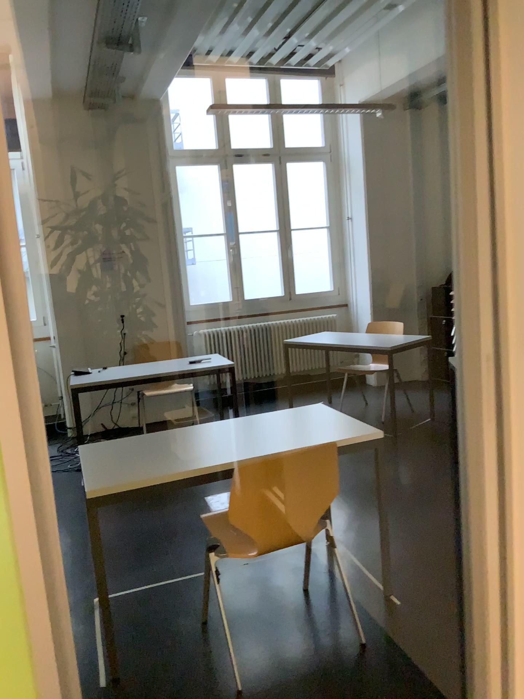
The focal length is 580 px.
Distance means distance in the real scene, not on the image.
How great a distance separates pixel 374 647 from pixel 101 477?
119 cm

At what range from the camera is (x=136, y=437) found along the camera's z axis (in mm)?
2555

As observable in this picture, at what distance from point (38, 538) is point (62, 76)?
4057mm

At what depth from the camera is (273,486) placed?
198 centimetres

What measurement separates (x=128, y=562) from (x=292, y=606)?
3.01 ft

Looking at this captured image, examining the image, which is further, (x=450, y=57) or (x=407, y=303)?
(x=407, y=303)

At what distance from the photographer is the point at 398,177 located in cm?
168

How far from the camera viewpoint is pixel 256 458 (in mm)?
1974

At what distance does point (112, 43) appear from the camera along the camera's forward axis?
382cm

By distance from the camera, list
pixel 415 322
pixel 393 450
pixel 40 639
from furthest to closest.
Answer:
1. pixel 393 450
2. pixel 415 322
3. pixel 40 639

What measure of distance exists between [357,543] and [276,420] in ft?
2.14

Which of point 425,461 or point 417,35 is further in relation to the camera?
point 425,461

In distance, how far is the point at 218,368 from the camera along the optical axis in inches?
175

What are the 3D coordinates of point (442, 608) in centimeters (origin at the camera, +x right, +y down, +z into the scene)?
(55, 81, 176)

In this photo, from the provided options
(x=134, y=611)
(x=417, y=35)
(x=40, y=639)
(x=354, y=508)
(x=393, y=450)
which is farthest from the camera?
(x=134, y=611)

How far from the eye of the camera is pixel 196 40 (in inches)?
148

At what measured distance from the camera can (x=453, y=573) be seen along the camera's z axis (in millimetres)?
1690

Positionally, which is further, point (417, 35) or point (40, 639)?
point (417, 35)

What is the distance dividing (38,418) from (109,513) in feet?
8.47

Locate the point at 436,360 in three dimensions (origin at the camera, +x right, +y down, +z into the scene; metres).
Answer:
(0.50, 0.05, 1.65)

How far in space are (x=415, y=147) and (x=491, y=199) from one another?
1.16ft

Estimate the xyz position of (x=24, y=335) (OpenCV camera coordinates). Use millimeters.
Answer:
(-435, -11, 1071)

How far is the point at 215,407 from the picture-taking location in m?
4.76
